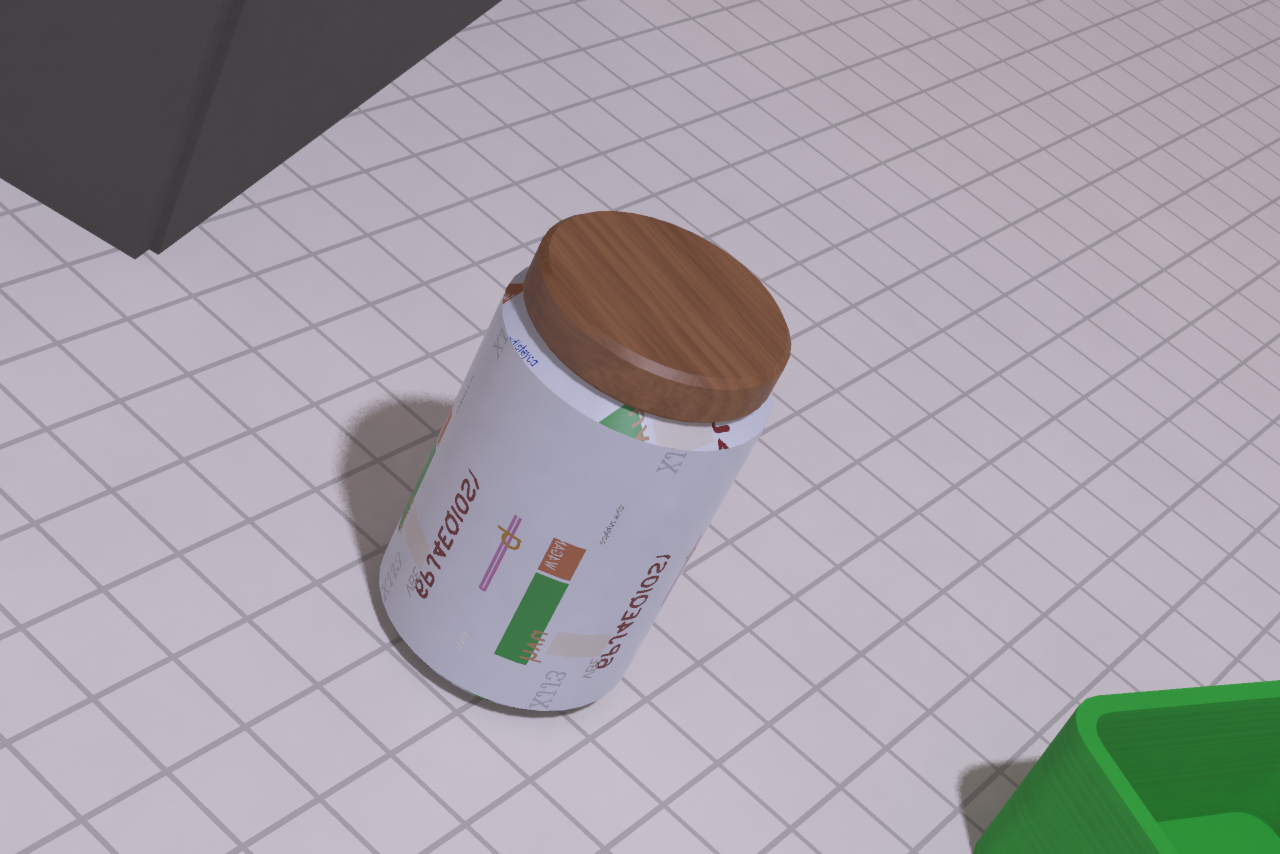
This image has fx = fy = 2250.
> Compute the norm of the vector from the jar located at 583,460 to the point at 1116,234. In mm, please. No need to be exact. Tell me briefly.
approx 508 millimetres
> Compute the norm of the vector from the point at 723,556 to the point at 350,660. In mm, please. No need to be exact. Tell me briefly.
approx 148 millimetres
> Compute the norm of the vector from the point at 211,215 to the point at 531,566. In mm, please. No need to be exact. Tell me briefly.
approx 221 millimetres
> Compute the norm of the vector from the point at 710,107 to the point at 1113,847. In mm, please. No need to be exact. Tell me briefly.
approx 432 millimetres
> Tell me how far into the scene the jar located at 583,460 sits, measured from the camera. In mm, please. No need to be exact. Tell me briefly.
I'd say 565 millimetres.
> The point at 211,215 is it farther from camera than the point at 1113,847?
yes
